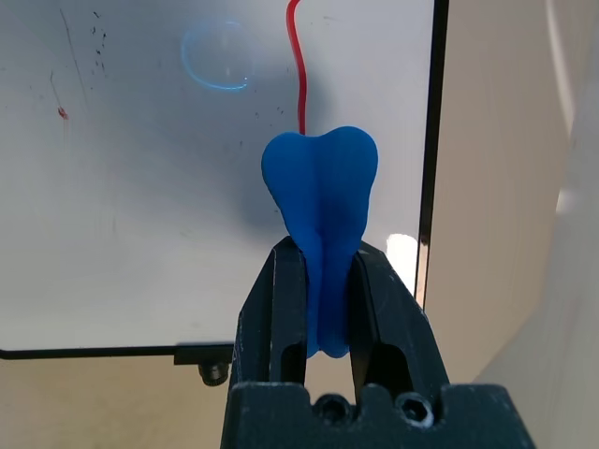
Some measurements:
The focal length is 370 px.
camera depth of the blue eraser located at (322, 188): 10.4 cm
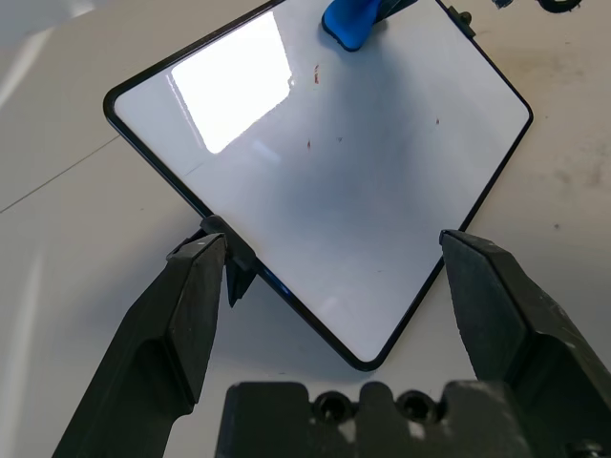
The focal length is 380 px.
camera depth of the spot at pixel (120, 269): 25.2 cm
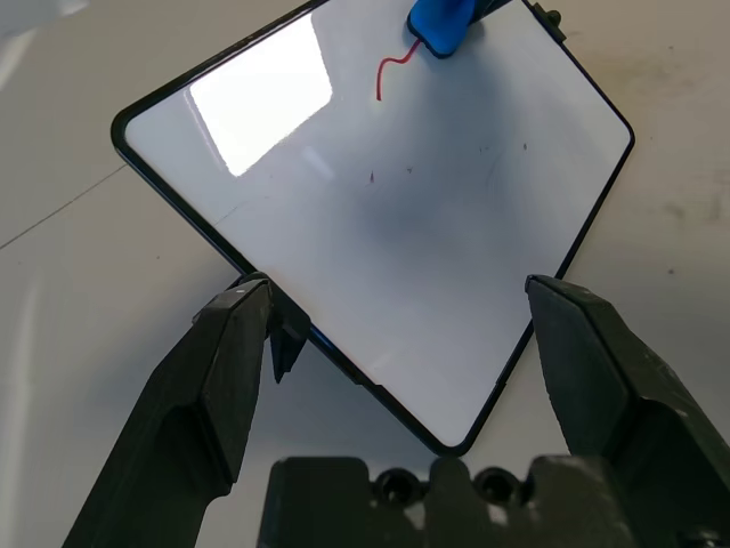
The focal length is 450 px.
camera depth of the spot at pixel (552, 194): 16.4 cm
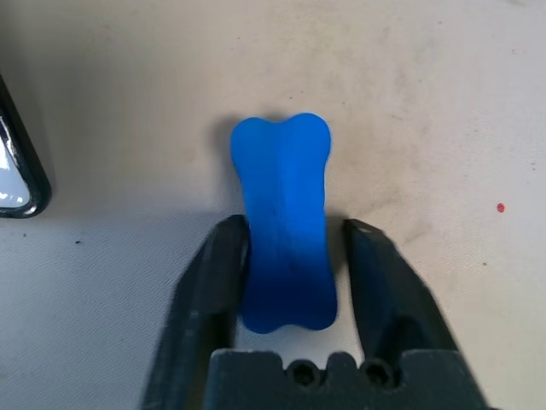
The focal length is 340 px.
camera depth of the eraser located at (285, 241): 10.7 cm
